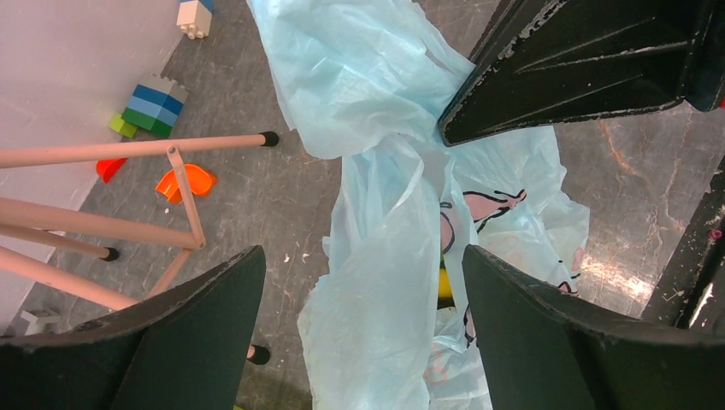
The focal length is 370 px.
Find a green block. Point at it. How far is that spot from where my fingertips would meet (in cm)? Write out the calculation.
Where the fingertips would meet: at (363, 252), depth ≈ 14.9 cm
Green block: at (119, 125), depth ≈ 54.1 cm
Ahead = object depth − fingertip depth = 54.1 − 14.9 = 39.2 cm
Right of the fingertips ≈ -36.6 cm
Down from the fingertips ≈ -13.7 cm
Distance = √(ahead² + right² + down²) = √(39.2² + (-36.6)² + (-13.7)²) = 55.4 cm
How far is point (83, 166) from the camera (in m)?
0.55
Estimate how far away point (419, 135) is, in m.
0.14
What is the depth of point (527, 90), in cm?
13.1
